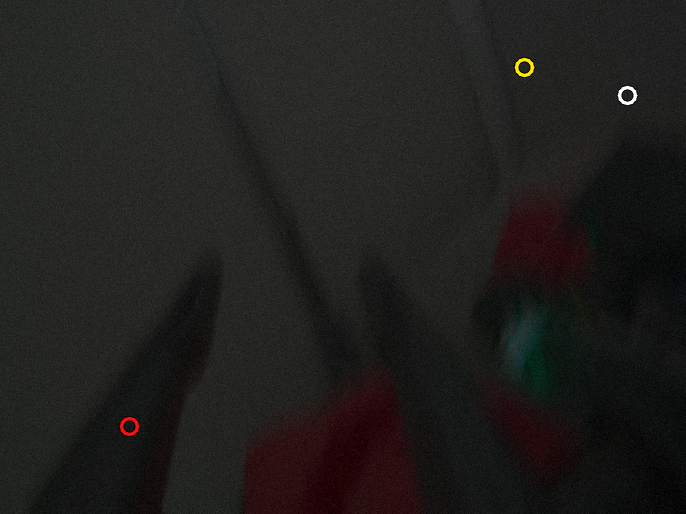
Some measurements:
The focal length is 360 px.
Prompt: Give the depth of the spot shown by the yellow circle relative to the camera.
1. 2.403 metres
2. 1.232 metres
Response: 2.

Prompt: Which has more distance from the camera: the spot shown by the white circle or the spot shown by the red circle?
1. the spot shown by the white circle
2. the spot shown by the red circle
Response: 1.

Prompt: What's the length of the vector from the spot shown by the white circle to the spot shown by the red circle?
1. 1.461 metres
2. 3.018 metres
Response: 1.

